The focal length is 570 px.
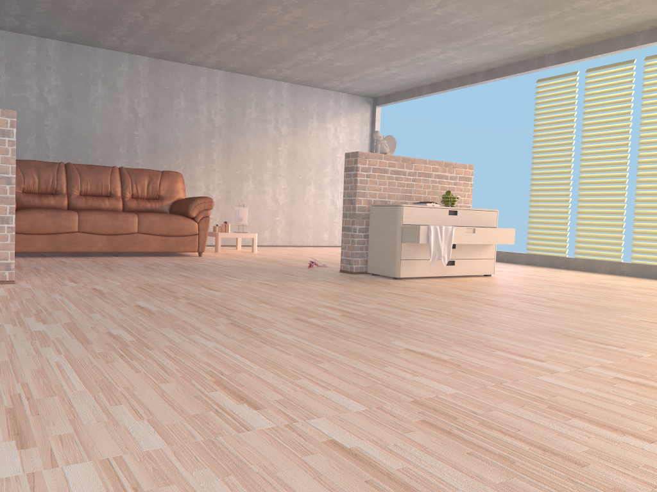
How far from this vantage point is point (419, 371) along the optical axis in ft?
6.03

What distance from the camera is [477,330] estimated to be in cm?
257

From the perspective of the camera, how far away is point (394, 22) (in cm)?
574

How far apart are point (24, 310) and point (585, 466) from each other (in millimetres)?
2438

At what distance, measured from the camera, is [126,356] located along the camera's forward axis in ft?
6.19

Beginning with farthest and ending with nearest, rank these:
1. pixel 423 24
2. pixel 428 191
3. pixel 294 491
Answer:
pixel 423 24 > pixel 428 191 > pixel 294 491

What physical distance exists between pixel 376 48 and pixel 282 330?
16.6 feet

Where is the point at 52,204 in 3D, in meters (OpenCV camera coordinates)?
(-2.84, -0.43, 5.85)

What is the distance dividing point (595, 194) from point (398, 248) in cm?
286

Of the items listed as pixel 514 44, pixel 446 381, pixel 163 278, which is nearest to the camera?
pixel 446 381

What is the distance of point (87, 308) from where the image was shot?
275cm

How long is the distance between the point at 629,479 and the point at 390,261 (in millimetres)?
3555

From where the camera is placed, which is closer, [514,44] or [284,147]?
[514,44]

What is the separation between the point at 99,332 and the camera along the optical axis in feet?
7.31

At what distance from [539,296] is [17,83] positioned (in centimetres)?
617

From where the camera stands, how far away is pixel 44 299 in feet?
9.72

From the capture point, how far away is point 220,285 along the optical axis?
382 cm

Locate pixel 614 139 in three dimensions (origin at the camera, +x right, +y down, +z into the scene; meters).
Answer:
(3.00, -1.11, 5.96)

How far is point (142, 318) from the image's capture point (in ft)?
8.36

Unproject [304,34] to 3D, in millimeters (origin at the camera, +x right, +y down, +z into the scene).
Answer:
(-263, -2317, 6218)

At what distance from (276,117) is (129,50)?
2.23 metres

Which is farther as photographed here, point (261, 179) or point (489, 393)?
point (261, 179)

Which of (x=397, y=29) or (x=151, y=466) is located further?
(x=397, y=29)
